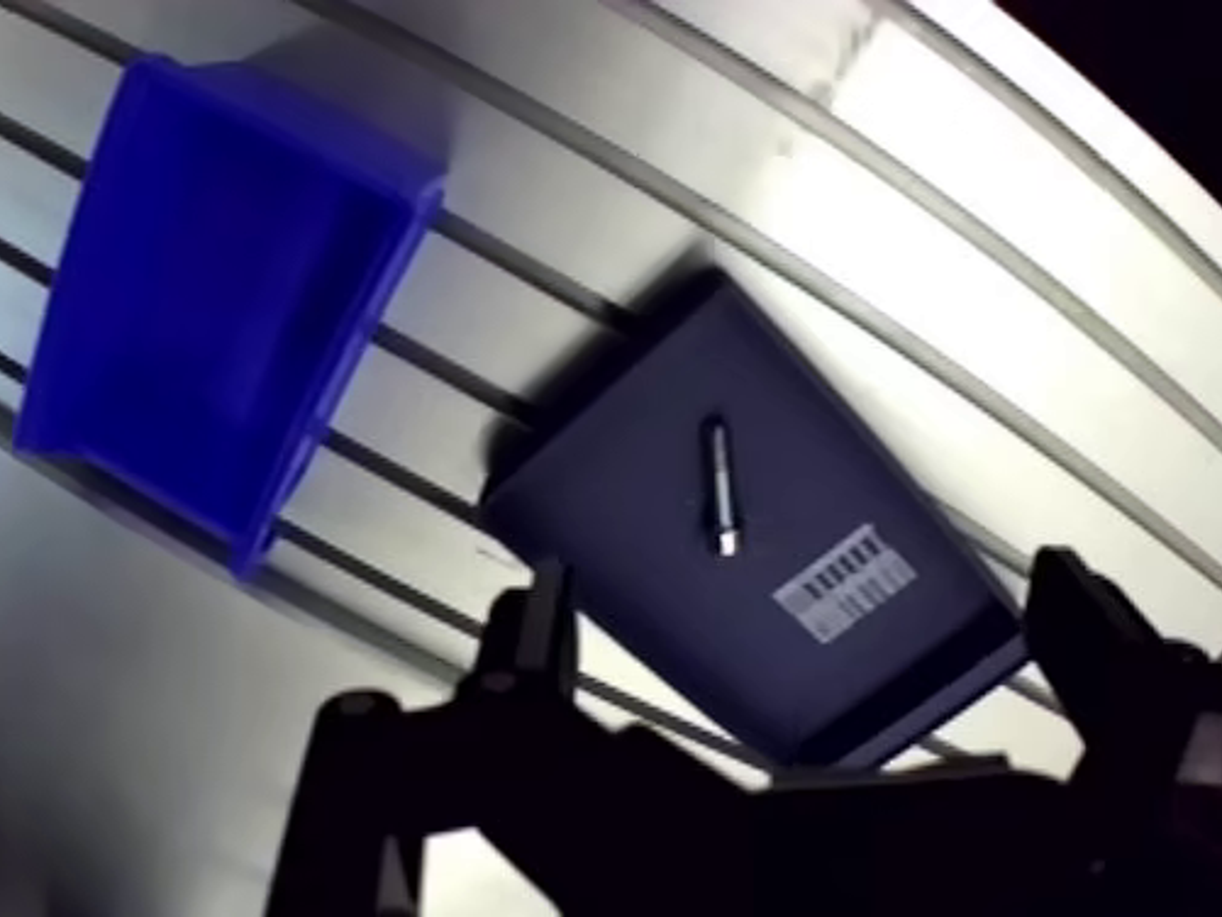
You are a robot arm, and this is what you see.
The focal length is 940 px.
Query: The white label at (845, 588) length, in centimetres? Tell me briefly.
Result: In real life, the white label at (845, 588) is about 5.0 centimetres long.
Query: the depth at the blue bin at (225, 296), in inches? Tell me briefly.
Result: Measured from the camera, the blue bin at (225, 296) is 13.0 inches away.
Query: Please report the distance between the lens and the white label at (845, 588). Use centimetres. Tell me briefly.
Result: The distance from the camera to the white label at (845, 588) is 37.9 centimetres.
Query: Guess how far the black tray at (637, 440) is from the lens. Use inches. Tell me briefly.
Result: Along the camera's viewing axis, the black tray at (637, 440) is 13.8 inches out.
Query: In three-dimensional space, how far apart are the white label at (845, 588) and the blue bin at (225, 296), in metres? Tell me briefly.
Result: distance from the white label at (845, 588) to the blue bin at (225, 296) is roughly 0.274 metres
